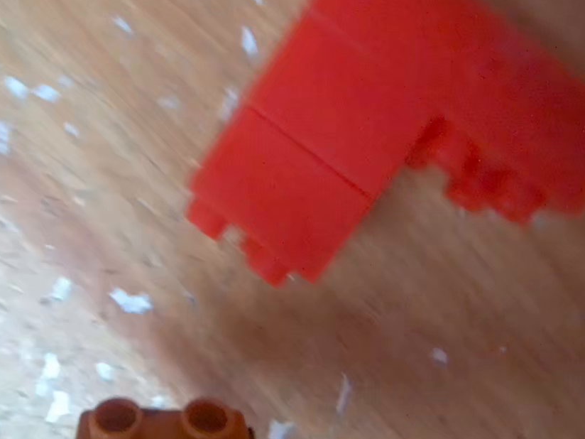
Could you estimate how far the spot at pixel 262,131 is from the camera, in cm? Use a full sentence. Relative to the camera, the spot at pixel 262,131 sits at a depth of 9.5 cm.
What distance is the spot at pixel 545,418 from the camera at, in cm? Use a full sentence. The distance between the lens and the spot at pixel 545,418 is 14.9 cm.
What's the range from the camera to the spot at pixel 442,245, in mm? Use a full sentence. Relative to the camera, the spot at pixel 442,245 sits at a depth of 138 mm.
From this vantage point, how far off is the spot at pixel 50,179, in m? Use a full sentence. The camera sees the spot at pixel 50,179 at a depth of 0.116 m.
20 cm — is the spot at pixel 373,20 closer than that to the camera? Yes
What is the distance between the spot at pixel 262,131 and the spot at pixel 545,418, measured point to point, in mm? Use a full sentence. A string stretched from the spot at pixel 262,131 to the spot at pixel 545,418 would measure 109 mm.
